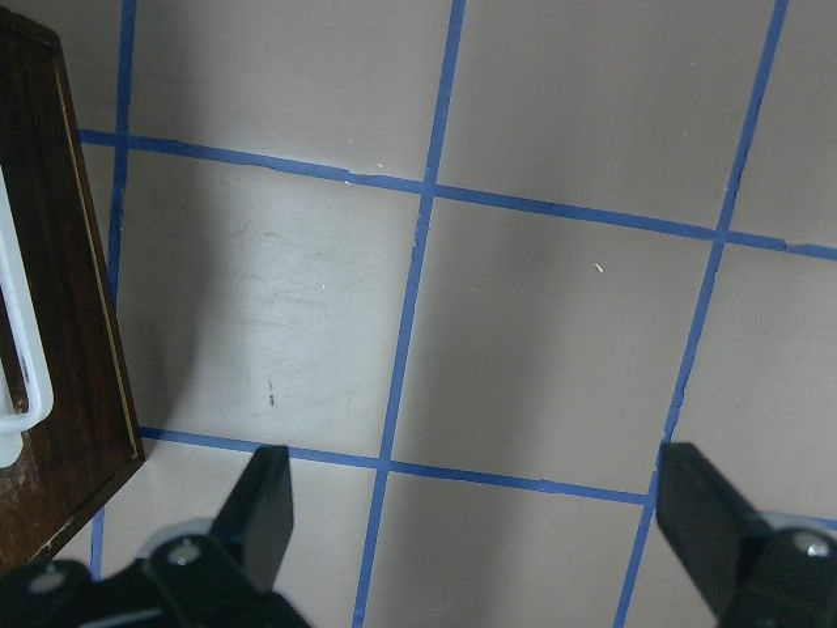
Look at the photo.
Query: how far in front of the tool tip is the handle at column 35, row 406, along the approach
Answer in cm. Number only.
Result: 16.1
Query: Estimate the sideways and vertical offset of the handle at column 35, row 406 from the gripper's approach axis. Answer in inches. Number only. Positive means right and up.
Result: [-9.0, -1.9]
